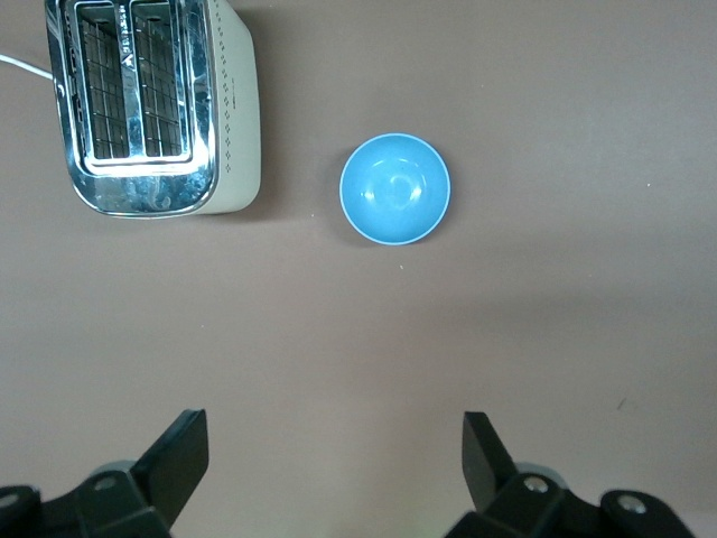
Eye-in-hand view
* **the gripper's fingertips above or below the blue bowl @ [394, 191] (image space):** Below
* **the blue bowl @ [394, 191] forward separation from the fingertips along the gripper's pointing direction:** 16.4 inches
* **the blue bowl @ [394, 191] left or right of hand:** Right
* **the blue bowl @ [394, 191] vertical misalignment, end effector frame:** Up: 5.3 inches
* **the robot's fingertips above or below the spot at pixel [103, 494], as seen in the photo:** Above
